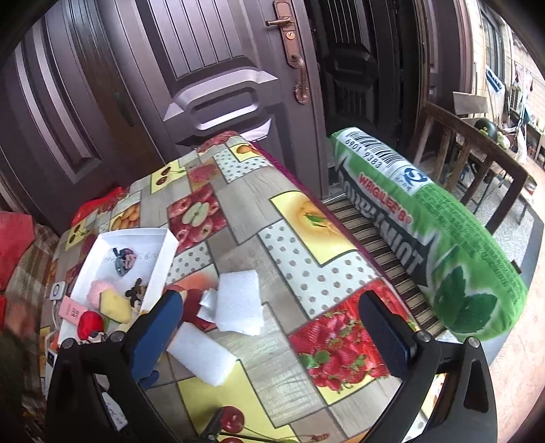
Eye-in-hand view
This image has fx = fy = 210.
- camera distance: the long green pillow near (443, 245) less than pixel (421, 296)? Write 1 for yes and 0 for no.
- 1
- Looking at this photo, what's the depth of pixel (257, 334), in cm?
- 23.8 centimetres
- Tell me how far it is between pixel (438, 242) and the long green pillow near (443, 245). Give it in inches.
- 0.5 inches
